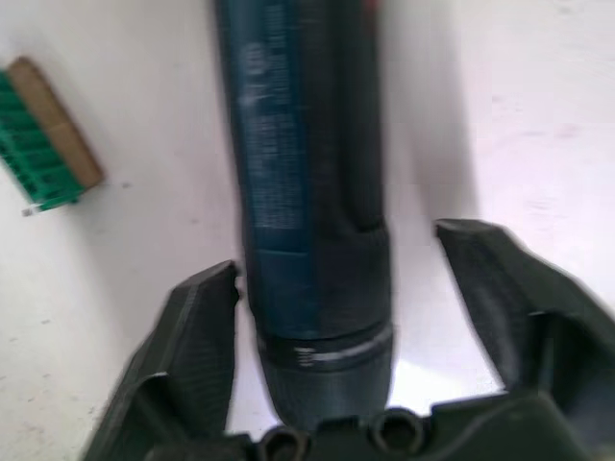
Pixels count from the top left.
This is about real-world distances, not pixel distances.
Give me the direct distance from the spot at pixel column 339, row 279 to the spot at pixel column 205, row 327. 31 mm.
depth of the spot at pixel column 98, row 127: 117 mm.
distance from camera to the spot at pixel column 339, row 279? 87 mm.
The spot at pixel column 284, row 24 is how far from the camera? 72 mm.
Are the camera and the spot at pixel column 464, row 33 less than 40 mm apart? No.
